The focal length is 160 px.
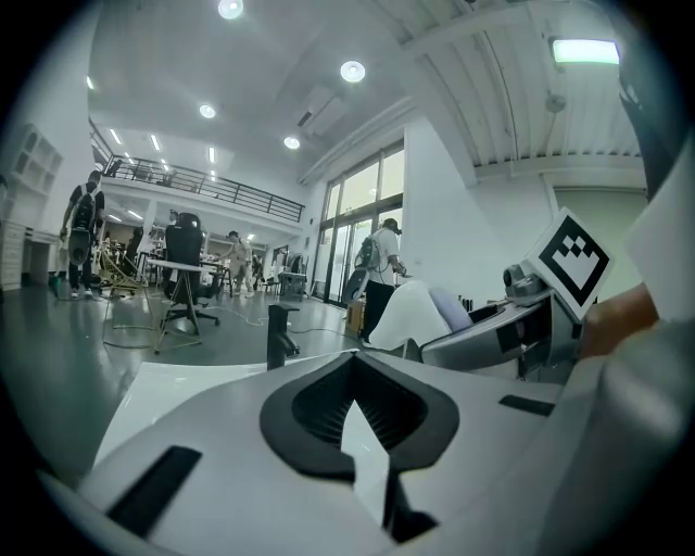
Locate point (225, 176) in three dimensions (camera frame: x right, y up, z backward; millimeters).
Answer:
(-4169, 3305, -4195)

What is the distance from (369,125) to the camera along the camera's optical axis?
3.180 m

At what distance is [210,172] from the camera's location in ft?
12.890

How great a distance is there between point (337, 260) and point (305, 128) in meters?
4.044

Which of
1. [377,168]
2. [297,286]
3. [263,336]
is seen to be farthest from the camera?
[297,286]

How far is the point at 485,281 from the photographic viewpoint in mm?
1713

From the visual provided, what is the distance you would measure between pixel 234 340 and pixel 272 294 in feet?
12.143

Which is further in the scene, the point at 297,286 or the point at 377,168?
the point at 297,286

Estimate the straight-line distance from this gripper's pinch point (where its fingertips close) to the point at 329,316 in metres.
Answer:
3.079

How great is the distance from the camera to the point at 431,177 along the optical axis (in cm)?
235.2

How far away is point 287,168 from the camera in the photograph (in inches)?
217.92

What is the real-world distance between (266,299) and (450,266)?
13.066ft

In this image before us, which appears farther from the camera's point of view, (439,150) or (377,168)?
(377,168)

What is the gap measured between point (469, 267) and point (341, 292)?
9.984 ft

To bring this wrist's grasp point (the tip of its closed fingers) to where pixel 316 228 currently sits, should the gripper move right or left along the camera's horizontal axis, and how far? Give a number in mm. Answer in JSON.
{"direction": "left", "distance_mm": 1134}

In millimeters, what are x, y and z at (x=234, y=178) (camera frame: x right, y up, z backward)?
(-3925, 3272, -4384)

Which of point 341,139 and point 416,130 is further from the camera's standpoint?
point 341,139

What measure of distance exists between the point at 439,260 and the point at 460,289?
0.523 metres

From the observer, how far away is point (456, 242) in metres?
2.032

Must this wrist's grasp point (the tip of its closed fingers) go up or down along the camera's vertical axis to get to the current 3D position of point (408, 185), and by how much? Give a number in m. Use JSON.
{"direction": "up", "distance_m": 1.708}

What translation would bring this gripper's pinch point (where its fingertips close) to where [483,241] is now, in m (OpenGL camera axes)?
(1.736, 0.487, -1.646)

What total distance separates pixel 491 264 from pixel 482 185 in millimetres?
1135

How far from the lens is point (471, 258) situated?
6.124ft

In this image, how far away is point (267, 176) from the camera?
16.815 ft

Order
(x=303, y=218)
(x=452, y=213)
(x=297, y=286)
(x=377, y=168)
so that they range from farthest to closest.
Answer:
(x=303, y=218) > (x=297, y=286) > (x=377, y=168) > (x=452, y=213)

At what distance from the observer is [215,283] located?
1.408m

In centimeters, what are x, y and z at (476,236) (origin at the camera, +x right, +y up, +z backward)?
(168.6, 51.7, -183.2)
